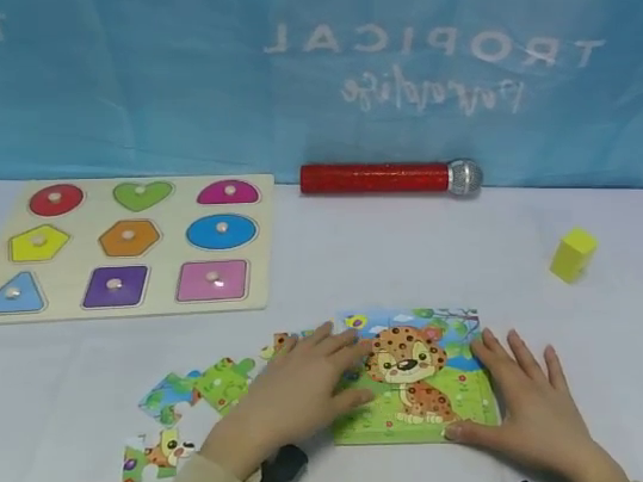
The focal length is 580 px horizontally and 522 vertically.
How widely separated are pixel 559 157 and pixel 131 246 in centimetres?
54.1

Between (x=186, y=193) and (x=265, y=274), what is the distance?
168mm

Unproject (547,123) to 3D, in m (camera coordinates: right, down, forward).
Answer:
(0.278, -0.161, 0.672)

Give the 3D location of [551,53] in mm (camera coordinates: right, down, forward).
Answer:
(251, -228, 590)

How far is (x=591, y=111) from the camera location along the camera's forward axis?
661mm

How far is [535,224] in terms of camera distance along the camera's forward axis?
0.702 m

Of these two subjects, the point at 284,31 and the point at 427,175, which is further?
the point at 427,175

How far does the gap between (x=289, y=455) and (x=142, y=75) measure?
45.8cm

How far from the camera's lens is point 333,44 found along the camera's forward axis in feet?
2.011

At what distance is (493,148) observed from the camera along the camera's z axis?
2.346 ft

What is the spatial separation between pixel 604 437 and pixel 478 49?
0.450 m

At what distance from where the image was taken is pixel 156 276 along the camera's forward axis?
25.51 inches

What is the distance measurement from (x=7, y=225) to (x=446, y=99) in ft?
1.733

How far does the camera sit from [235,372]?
0.571m

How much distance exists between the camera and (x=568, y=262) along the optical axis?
2.026 feet

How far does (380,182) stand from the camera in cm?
72.8

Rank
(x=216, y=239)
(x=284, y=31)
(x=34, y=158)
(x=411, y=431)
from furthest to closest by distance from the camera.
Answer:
(x=34, y=158) > (x=216, y=239) > (x=284, y=31) > (x=411, y=431)

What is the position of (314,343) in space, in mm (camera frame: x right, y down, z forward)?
(-5, 102, 539)

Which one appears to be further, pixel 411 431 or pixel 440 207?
pixel 440 207

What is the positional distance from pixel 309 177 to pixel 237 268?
0.511 feet

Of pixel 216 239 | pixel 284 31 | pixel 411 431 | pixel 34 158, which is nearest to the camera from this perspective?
pixel 411 431

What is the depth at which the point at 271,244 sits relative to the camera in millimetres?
679

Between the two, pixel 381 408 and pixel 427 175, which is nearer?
pixel 381 408
